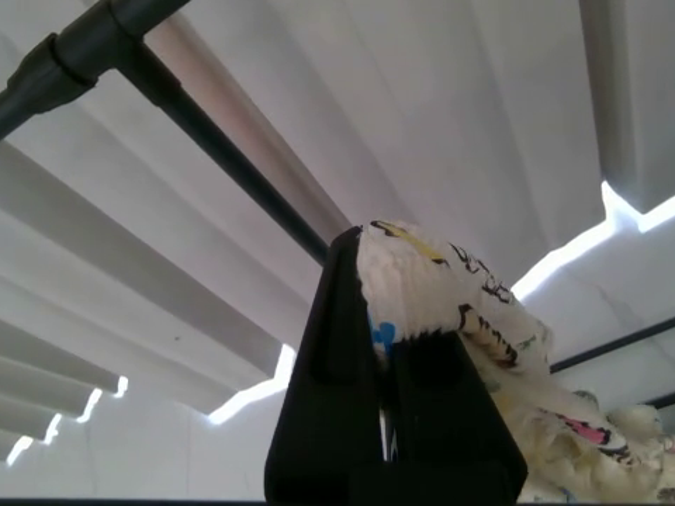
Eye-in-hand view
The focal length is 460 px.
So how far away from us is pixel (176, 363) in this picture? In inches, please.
48 inches
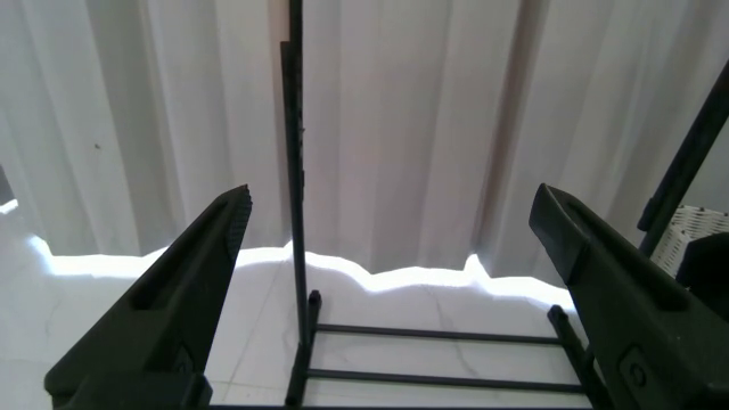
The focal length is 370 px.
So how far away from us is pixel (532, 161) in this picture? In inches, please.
41 inches
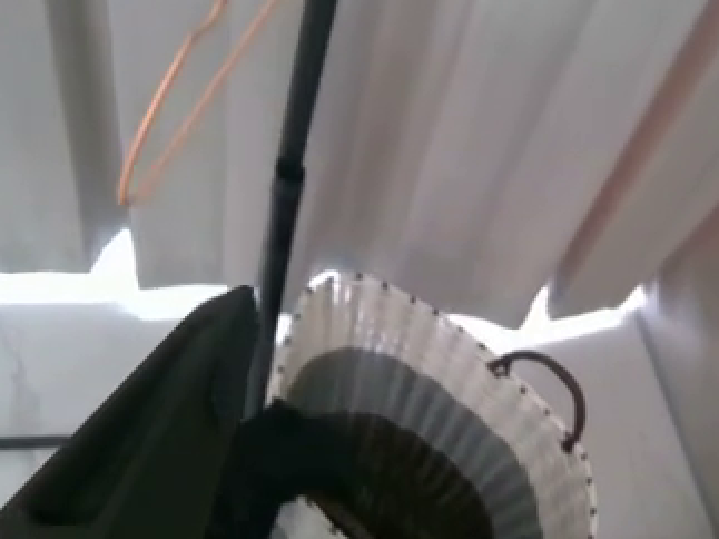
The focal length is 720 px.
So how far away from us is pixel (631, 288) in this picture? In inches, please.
57 inches
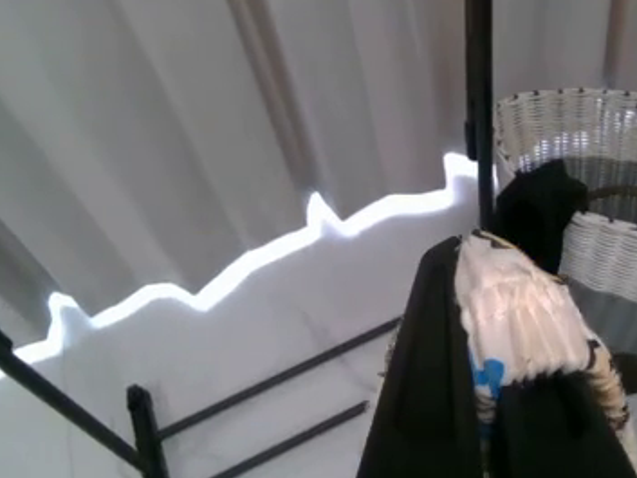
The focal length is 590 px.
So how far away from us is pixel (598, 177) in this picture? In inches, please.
41 inches
